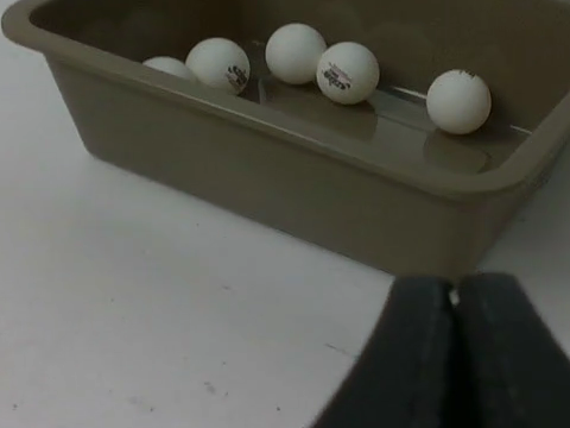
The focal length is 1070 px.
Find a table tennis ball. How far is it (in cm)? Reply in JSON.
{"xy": [348, 64], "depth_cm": 67.7}
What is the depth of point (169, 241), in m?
0.56
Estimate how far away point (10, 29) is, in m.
0.57
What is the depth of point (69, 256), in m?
0.55
